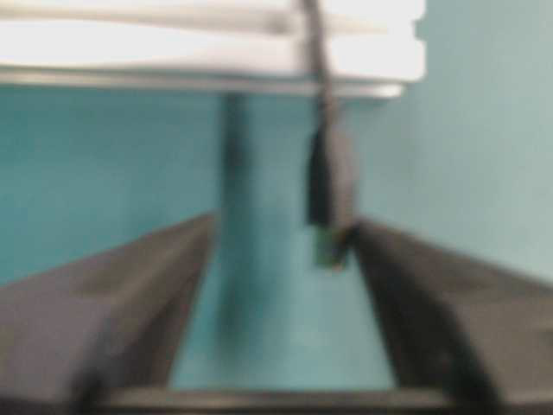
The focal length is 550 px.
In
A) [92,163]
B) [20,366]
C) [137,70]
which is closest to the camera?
[20,366]

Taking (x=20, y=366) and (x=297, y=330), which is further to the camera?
(x=297, y=330)

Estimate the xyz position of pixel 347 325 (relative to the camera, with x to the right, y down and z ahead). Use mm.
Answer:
(28, 42, 188)

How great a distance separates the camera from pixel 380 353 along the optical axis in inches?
7.42

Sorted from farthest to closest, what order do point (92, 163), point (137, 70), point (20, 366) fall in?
point (92, 163) > point (137, 70) > point (20, 366)

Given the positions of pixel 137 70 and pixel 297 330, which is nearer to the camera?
pixel 137 70

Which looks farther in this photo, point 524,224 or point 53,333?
point 524,224

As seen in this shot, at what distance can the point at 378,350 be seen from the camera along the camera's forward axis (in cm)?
18.8

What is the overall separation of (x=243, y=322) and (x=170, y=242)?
73 mm

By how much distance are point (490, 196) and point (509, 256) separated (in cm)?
2.2

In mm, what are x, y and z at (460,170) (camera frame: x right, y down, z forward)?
(68, -12, 194)

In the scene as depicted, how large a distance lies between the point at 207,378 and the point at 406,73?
116 mm

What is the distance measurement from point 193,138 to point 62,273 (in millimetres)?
97

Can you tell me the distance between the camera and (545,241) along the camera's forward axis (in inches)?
7.74

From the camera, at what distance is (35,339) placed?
73mm

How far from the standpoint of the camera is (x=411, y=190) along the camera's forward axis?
0.191 meters

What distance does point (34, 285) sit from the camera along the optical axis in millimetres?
88

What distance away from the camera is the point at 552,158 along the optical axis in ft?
0.648

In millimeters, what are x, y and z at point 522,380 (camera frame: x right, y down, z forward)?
(31, 22, 67)

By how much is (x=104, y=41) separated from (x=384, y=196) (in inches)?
4.06

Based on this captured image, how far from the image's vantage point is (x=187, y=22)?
0.527ft

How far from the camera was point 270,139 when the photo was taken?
7.35 inches

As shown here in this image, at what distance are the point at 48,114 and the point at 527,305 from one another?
0.505 ft
